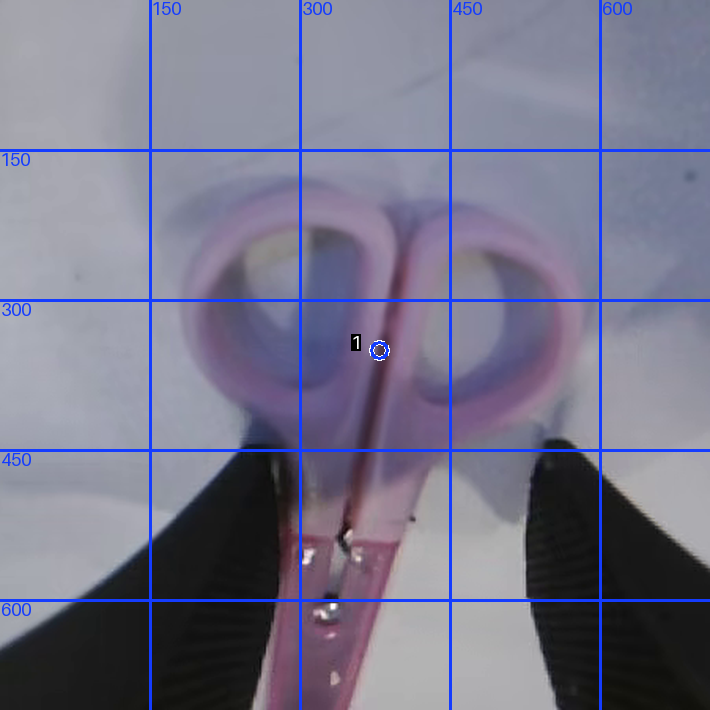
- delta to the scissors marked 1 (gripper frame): 0.3 centimetres to the left / 2.4 centimetres up / 0.7 centimetres back.
